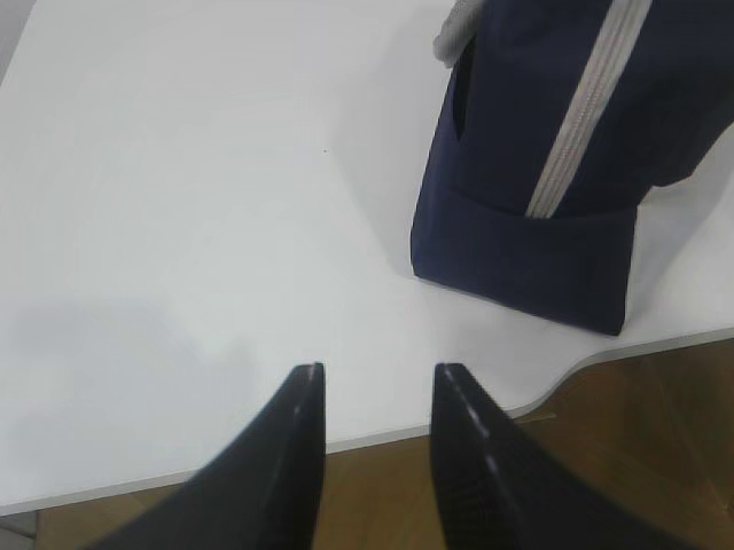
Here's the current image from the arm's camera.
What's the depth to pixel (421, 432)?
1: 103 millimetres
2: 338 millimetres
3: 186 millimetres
2
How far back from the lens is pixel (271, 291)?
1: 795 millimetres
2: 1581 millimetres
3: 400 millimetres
3
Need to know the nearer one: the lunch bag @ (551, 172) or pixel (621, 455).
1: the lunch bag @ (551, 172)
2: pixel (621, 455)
1
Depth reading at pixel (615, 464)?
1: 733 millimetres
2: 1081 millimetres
2
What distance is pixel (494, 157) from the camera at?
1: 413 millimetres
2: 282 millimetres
2
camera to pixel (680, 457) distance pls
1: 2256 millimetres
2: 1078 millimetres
2
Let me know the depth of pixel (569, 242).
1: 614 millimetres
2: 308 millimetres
2
